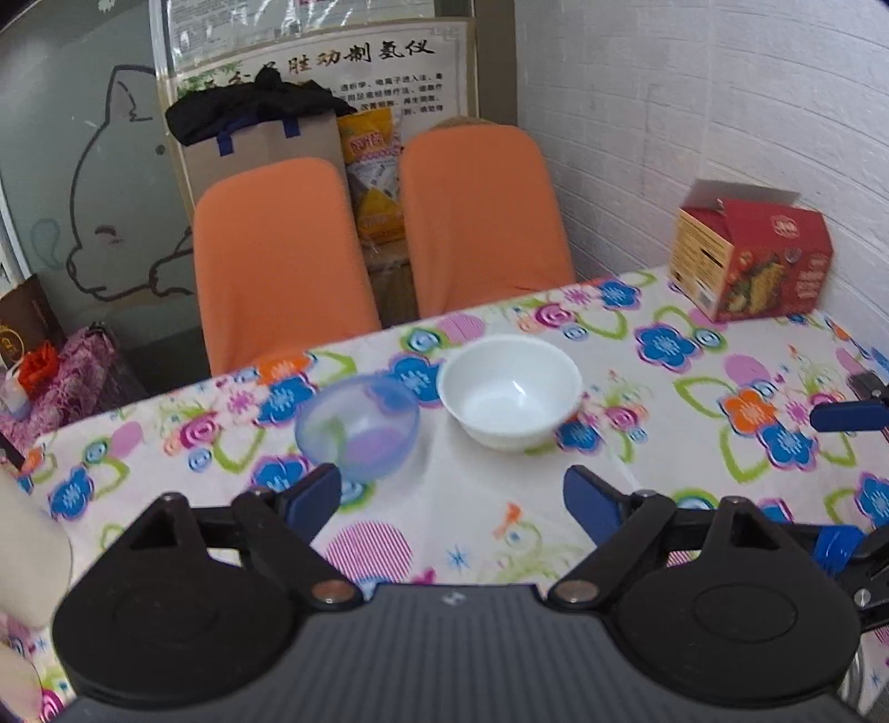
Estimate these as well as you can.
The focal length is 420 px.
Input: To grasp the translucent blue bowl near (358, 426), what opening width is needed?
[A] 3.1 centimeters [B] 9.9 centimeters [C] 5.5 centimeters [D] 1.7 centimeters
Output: B
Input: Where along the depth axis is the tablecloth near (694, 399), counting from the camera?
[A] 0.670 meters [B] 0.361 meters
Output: B
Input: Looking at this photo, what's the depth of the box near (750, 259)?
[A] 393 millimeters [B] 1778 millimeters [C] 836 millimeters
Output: A
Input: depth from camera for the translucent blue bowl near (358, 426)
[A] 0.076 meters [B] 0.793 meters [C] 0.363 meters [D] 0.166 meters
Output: C
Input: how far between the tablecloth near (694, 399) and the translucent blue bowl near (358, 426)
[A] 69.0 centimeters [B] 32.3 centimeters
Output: B
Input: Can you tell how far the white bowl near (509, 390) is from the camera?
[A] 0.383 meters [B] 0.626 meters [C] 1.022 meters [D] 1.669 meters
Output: A
